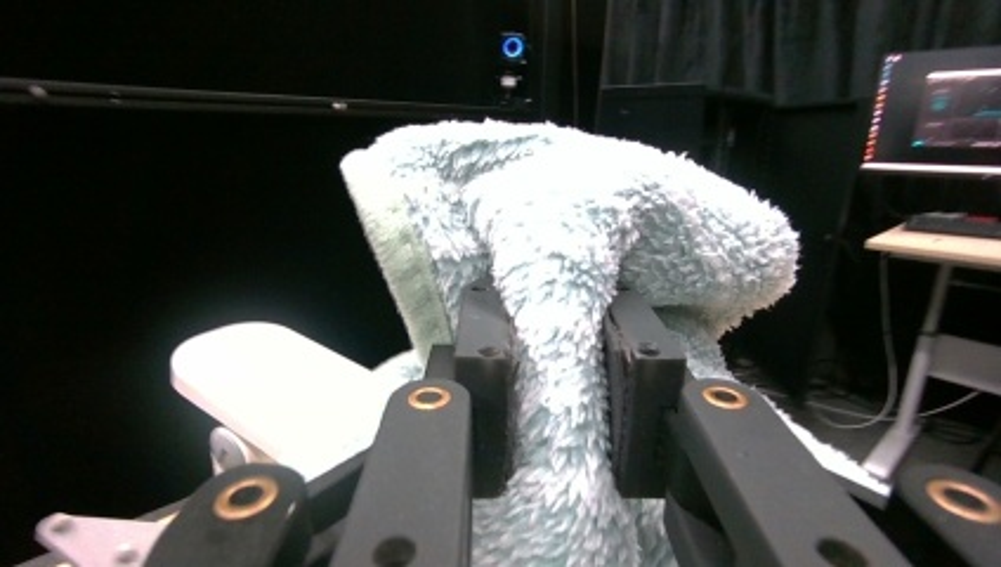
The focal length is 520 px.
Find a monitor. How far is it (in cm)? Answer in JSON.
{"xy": [936, 109], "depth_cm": 149.7}
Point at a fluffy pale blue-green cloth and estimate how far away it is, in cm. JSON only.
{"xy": [565, 211], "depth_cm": 9.0}
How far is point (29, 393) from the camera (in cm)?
94.7
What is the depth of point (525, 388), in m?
0.082
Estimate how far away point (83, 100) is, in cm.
88.6
